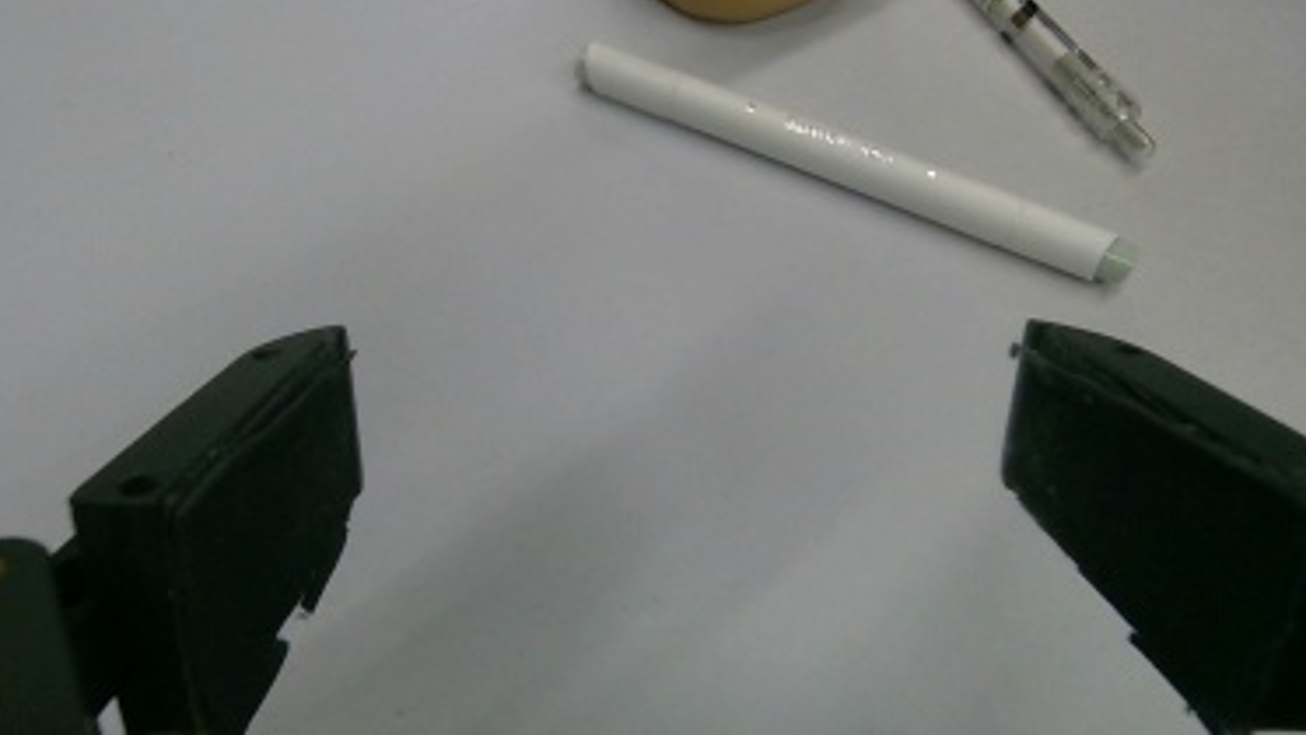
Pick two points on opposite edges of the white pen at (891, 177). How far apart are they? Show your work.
Actual span ~ 14.5 cm
Endpoints: (579, 60), (1130, 268)
Span in pixels = sqrt((1130 - 579)**2 + (268 - 60)**2) = 589 px
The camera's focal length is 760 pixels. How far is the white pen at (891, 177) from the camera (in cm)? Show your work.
Distance = focal length * actual span / span in pixels = 760 * 14.5 / 589 = 18.7 cm
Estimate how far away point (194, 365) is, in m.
0.158
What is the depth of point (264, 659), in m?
0.072
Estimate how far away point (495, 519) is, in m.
0.145
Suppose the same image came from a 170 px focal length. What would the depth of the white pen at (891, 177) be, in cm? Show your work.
Distance = focal length * actual span / span in pixels = 170 * 14.5 / 589 = 4.2 cm
